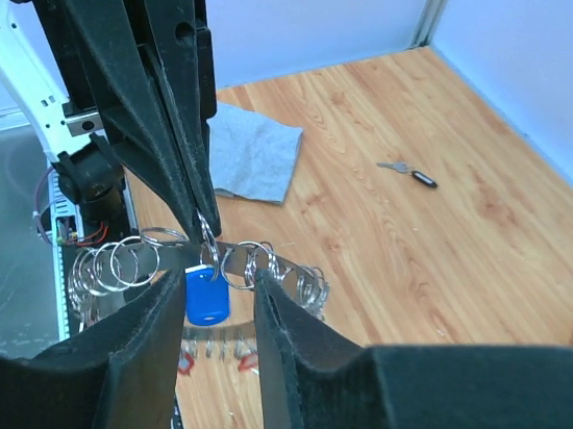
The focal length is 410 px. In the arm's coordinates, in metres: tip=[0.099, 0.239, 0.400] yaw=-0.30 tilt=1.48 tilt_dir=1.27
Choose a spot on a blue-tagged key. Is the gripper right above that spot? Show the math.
Blue-tagged key: pixel (208, 297)
Going straight down, the gripper lands at: (220, 311)
Offset right in the image ≈ -0.006 m
Offset up in the image ≈ 0.005 m
Image right, in the arm's axes = (cos(yaw), sin(yaw)) = (cos(-0.30), sin(-0.30)) = (0.955, -0.296)
Image up, in the arm's axes = (-sin(yaw), cos(yaw)) = (0.296, 0.955)
Move = offset right · image right + offset up · image up = -0.006 · (0.955, -0.296) + 0.005 · (0.296, 0.955) = (-0.004, 0.007) m
Target = tip + move = (0.099, 0.239) + (-0.004, 0.007) = (0.095, 0.246) m
Distance to move = √((-0.004)² + 0.007²) = 0.008 m
Lined up (within 0.02 m)? 0.008 < 0.02, so yes
